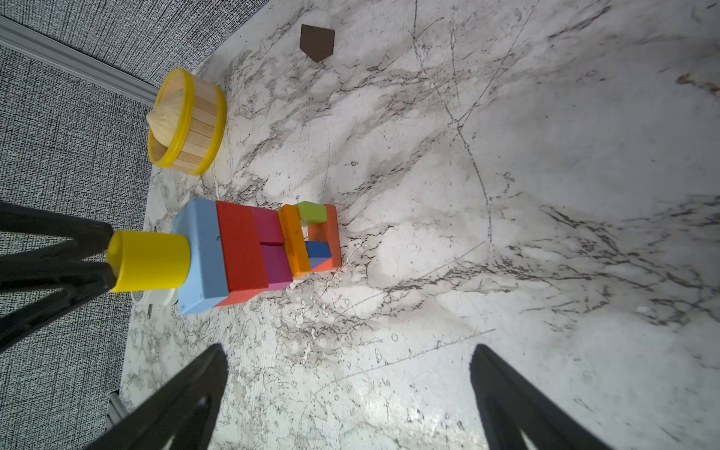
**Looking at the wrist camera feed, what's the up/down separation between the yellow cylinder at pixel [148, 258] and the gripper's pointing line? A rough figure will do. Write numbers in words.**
One centimetre up

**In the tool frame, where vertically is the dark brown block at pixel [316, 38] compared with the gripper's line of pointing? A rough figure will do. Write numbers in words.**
Thirteen centimetres up

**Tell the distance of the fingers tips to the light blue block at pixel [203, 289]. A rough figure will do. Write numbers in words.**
Nine centimetres

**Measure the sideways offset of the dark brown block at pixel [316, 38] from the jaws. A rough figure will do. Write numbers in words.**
Three centimetres left

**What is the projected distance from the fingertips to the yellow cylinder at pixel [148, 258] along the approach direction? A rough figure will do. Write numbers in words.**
Five centimetres

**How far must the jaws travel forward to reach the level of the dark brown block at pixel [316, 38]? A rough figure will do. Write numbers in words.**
Twenty-nine centimetres

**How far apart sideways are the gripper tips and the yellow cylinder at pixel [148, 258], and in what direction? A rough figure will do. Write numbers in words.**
Ten centimetres left

